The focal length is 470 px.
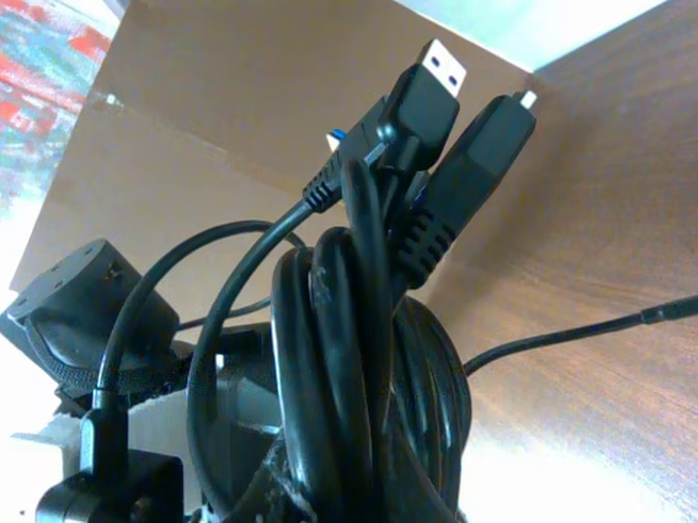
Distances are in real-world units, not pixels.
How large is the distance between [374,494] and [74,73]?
2.701 m

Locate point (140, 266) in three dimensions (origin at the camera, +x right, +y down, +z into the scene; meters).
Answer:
(-0.398, 0.010, 0.903)

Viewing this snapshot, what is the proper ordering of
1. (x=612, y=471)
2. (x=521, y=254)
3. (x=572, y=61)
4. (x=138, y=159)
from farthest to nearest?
(x=138, y=159) → (x=572, y=61) → (x=521, y=254) → (x=612, y=471)

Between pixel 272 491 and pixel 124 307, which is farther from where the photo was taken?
pixel 124 307

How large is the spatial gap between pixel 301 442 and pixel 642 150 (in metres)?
0.625

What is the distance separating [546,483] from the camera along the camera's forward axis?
0.492m

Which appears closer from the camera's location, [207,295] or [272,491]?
[272,491]

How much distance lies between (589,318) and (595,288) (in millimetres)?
38

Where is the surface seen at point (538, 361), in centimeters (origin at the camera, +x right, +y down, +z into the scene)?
(23.6, 12.4, 58.4)

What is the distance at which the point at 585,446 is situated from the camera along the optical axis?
1.521ft

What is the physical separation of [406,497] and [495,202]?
2.896ft

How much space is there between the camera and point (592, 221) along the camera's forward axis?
1.944ft

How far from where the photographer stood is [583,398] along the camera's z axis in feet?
1.609

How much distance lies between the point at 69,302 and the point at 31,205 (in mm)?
2480

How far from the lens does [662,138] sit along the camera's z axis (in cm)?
53.0

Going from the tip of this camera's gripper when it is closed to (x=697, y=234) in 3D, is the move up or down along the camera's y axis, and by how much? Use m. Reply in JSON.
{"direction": "up", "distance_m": 0.060}

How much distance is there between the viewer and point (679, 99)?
52.9 cm

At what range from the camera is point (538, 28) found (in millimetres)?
816

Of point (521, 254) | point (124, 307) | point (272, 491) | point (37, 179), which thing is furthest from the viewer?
point (37, 179)

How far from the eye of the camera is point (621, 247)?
52.4cm

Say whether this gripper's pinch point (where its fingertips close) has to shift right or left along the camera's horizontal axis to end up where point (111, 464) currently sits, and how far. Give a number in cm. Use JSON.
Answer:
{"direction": "left", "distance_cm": 8.3}

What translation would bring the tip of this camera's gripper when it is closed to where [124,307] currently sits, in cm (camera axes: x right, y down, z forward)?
(-10.7, -1.3, 12.9)

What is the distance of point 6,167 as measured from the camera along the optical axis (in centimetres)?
223.2

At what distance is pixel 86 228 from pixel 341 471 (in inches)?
37.72

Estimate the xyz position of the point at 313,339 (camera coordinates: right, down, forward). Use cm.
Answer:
(-0.6, 1.3, 7.9)

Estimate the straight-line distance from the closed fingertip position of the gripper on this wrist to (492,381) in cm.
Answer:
61.5

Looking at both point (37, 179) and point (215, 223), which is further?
point (37, 179)
